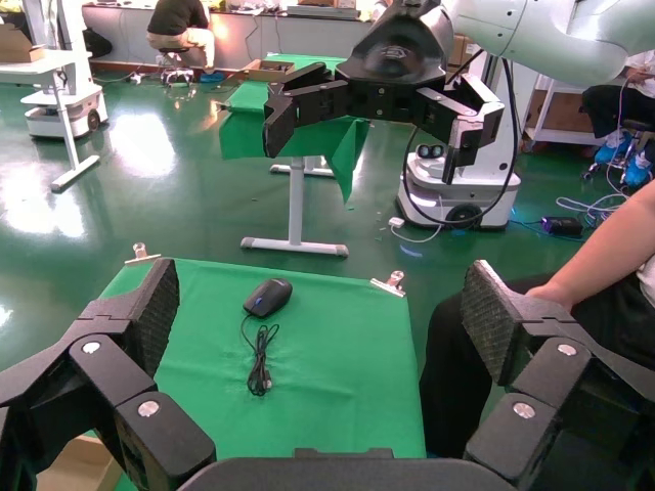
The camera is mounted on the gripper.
I'd like the distance from the camera to the spot at pixel 115,213. I need it in meters. Roughly is fine. ~2.10 m
Give the depth of the spot at pixel 60,425 relative to the camera. I need it in meters. Roughly is fine. ~0.09 m
Where in the image can you see a mouse? Answer "null" if you can't see it. 267,297
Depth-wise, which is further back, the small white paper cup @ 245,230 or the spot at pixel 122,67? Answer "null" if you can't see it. null
